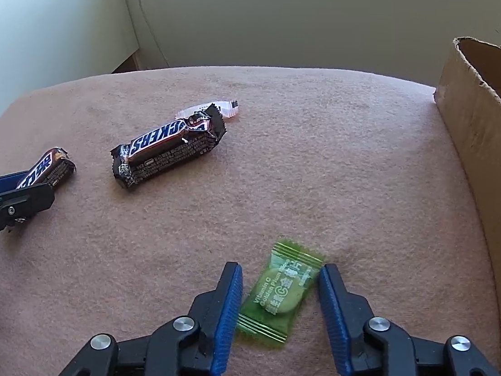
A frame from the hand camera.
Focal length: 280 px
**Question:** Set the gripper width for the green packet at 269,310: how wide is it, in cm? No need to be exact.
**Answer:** 2 cm

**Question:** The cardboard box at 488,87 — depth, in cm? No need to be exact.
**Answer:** 10 cm

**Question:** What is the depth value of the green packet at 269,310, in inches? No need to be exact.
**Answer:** 4 in

